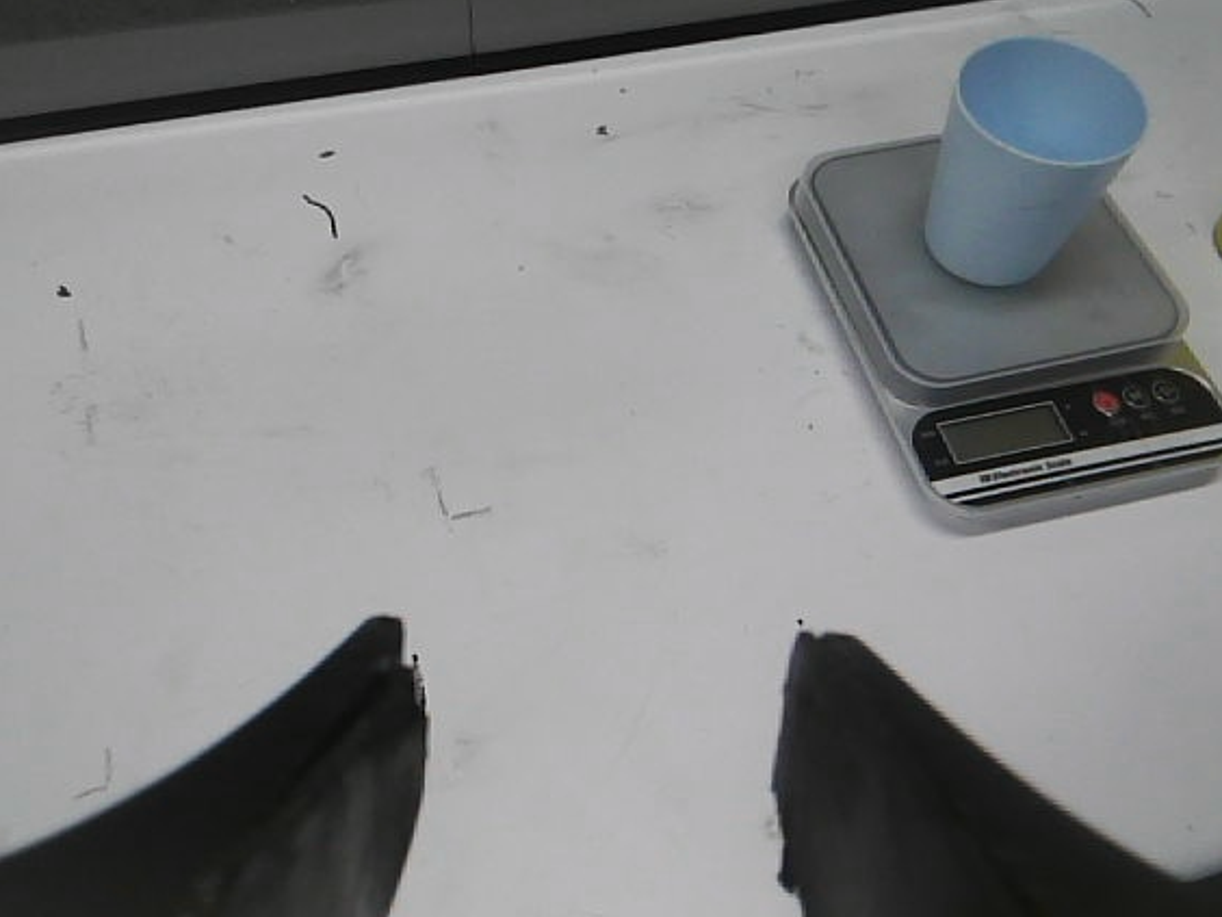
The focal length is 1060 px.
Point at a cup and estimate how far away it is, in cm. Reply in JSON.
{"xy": [1045, 118], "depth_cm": 45.3}
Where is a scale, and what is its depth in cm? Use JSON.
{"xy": [1049, 395], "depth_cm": 46.4}
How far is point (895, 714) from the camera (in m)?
0.096
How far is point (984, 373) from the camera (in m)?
0.453
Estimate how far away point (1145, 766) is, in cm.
39.9
